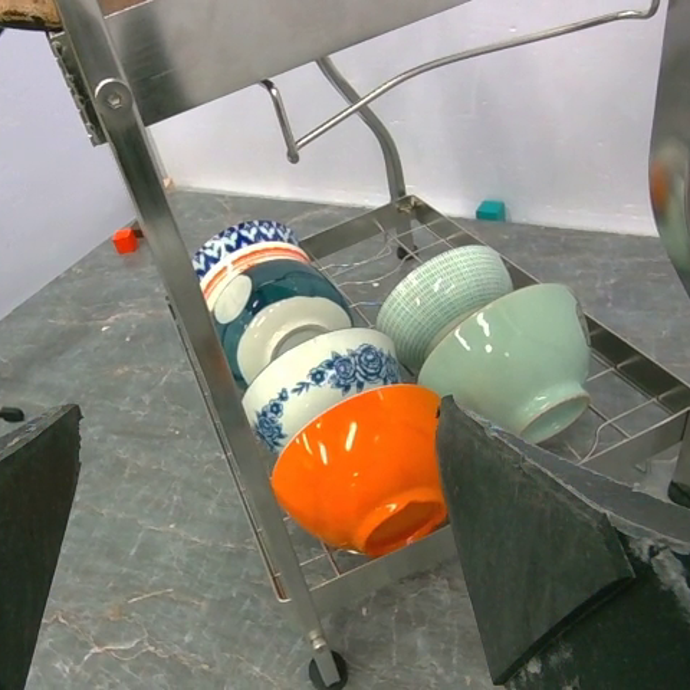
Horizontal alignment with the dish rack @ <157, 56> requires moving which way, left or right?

left

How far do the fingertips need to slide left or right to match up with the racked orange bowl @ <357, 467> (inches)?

right 2.0 in

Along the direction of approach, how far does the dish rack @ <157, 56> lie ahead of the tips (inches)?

3.2 in

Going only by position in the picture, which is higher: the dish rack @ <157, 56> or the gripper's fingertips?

the dish rack @ <157, 56>

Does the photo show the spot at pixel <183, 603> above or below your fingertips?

below

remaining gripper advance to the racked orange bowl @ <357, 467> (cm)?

7.7 cm

